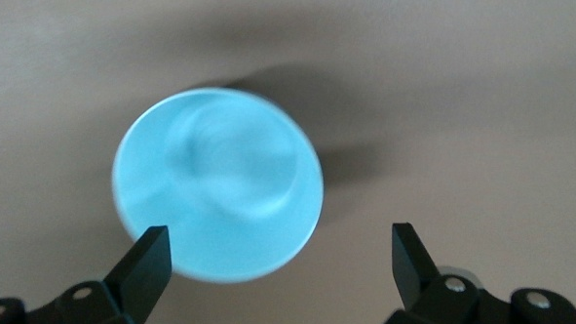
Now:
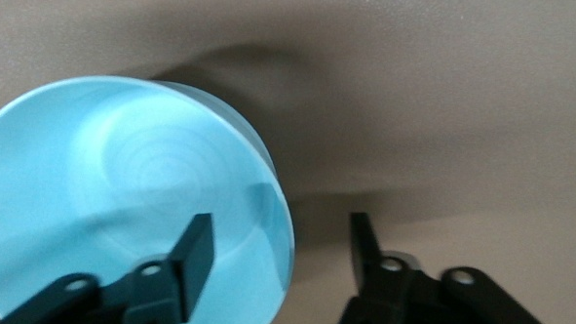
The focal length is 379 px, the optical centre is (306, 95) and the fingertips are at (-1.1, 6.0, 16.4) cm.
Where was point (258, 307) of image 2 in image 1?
[298, 233]
